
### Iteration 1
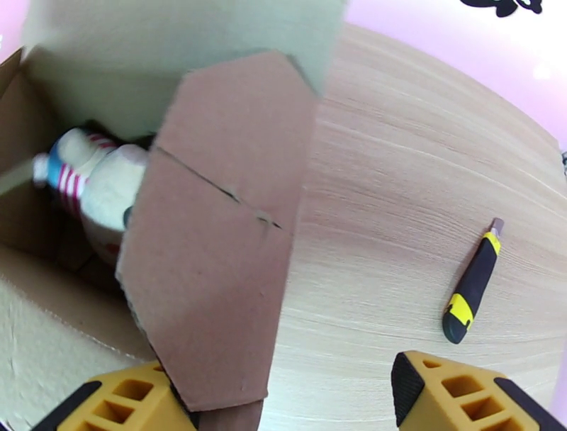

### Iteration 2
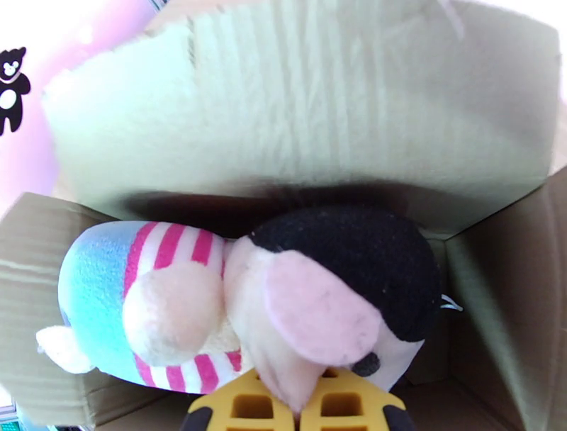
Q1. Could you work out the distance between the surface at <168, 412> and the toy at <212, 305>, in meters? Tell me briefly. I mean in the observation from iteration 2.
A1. 0.129 meters or so.

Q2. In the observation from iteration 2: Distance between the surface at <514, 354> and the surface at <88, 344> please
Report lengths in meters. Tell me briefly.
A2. Estimated: 0.197 meters.

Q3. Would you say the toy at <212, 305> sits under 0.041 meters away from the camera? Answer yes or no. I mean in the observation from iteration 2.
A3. no

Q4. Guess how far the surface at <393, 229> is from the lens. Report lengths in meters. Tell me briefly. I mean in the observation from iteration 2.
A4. Depth: 0.086 meters.

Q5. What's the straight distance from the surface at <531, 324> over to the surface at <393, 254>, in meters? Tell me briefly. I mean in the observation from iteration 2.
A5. Just about 0.095 meters.

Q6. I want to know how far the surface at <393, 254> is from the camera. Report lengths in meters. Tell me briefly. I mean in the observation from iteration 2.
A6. Estimated at 0.081 meters.

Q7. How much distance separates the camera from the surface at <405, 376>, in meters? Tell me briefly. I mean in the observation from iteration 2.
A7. It's 0.217 meters away.

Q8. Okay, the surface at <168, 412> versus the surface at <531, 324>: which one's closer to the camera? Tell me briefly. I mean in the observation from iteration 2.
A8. The nearer one is the surface at <531, 324>.

